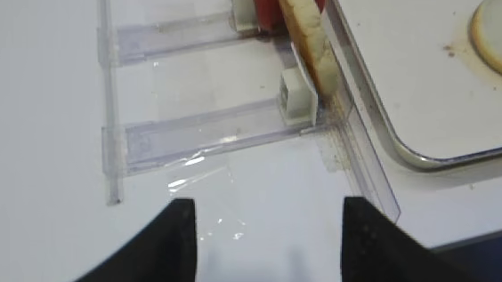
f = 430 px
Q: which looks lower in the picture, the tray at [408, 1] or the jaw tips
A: The jaw tips are lower in the picture.
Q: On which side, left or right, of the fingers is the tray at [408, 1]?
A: Right for the tray at [408, 1].
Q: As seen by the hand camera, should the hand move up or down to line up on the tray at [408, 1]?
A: Move the hand up.
